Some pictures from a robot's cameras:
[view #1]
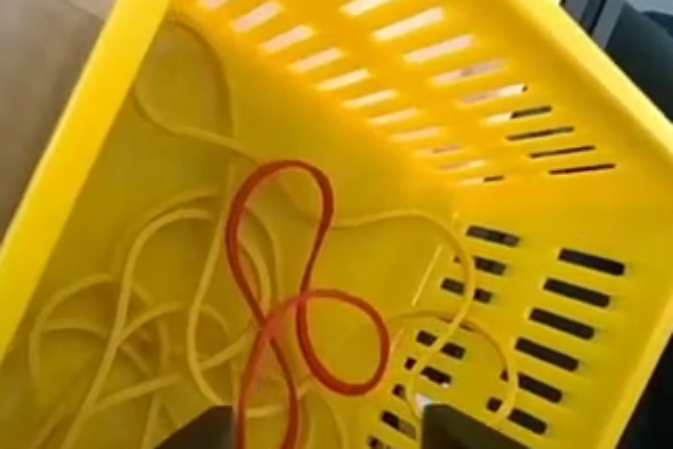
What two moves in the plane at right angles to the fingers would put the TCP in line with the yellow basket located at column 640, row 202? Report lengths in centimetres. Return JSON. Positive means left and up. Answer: {"left_cm": -5.8, "up_cm": 3.2}
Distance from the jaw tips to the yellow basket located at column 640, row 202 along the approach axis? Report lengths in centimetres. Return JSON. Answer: {"estimate_cm": 2.8}
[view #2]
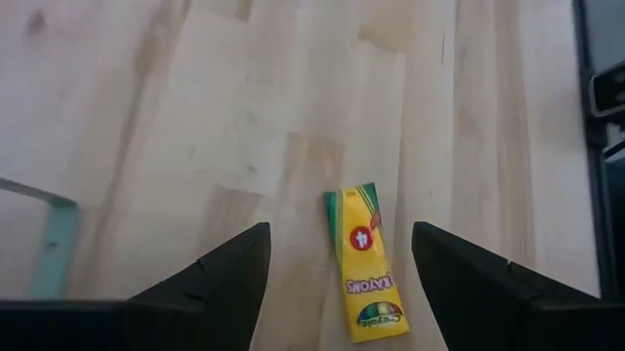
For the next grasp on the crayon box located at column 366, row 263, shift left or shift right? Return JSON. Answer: {"estimate": "right"}
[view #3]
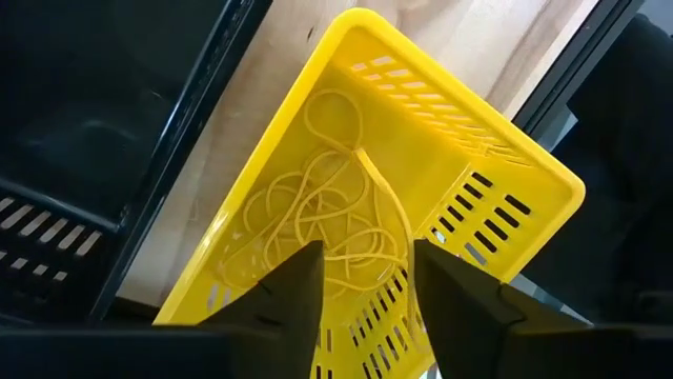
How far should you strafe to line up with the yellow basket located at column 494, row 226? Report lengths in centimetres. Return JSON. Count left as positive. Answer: {"left_cm": -6.0}
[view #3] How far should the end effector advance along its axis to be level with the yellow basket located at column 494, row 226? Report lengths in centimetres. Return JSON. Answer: {"estimate_cm": 4.3}
